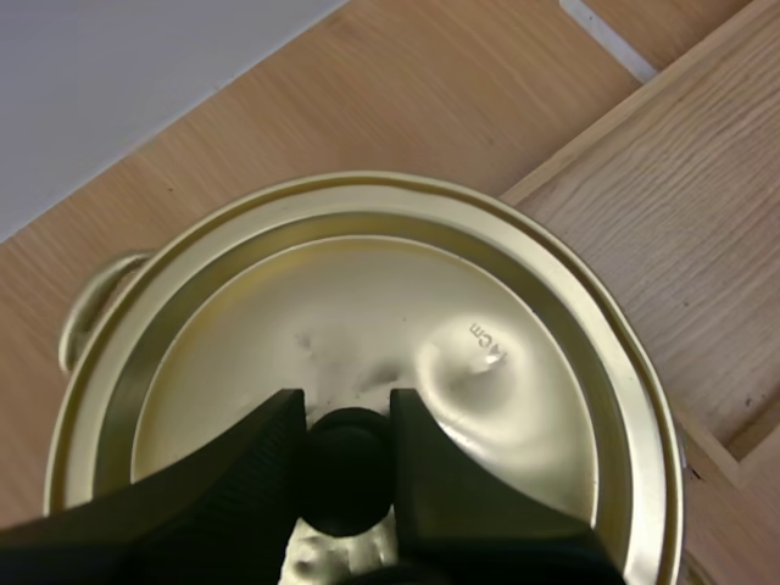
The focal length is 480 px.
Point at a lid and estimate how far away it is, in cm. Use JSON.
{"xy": [350, 287], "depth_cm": 14.2}
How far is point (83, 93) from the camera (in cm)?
25.9
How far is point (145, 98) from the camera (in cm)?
25.8
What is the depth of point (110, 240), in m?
0.243
